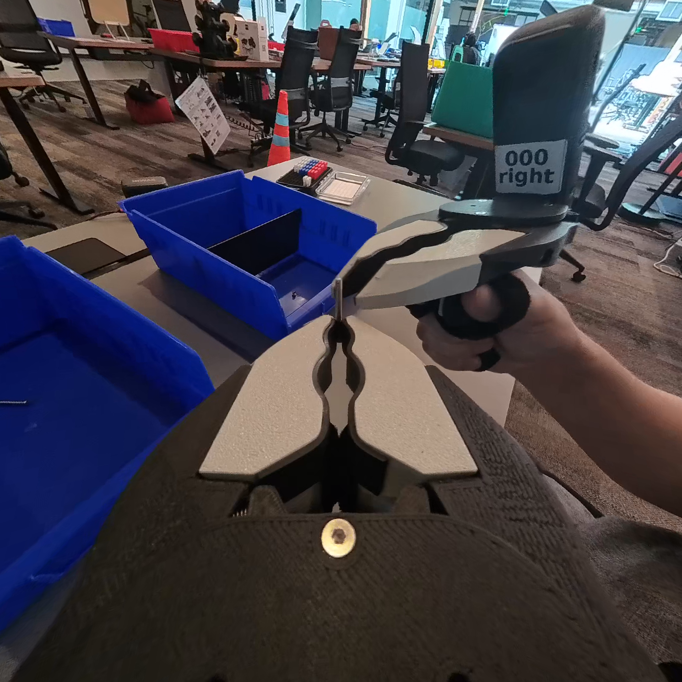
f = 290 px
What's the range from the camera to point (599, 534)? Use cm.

About 29.3 cm from the camera.

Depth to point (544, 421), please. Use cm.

Point (544, 421) sits about 118.4 cm away.

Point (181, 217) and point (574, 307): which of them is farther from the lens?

I'd go with point (574, 307).

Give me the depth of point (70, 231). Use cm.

It's 50.2 cm away.

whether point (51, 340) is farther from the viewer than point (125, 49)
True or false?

false

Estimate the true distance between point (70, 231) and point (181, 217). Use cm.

approx 22.8 cm

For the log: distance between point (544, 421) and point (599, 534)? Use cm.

Looks like 106.9 cm.

